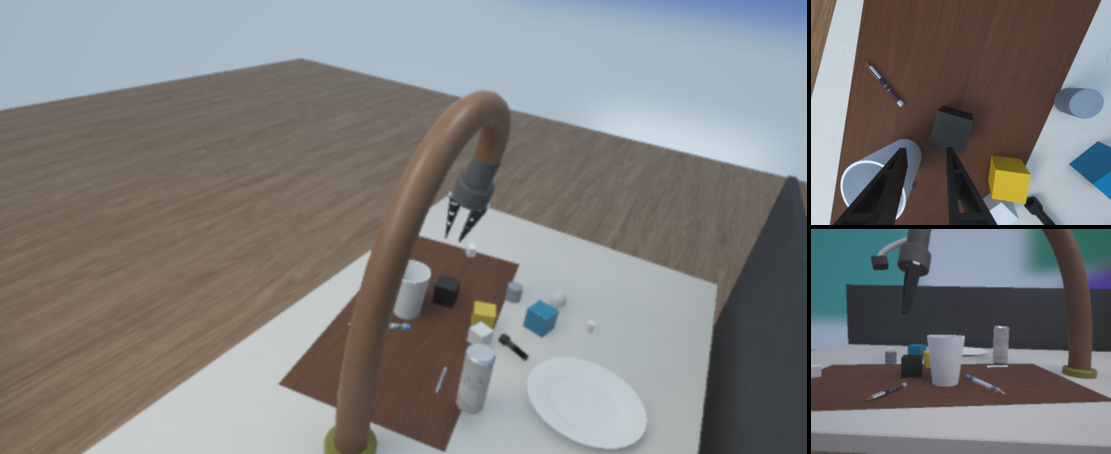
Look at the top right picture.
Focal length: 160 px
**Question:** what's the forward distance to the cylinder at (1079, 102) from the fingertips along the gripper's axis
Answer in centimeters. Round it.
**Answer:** Roughly 10 centimeters ahead of the tips.

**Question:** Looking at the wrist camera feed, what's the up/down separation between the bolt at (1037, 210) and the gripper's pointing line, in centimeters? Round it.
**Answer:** Roughly 17 centimeters down.

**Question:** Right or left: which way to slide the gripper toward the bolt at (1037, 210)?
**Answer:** Right, I think.

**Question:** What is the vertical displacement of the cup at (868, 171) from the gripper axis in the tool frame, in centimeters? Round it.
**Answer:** Move 10 centimeters down.

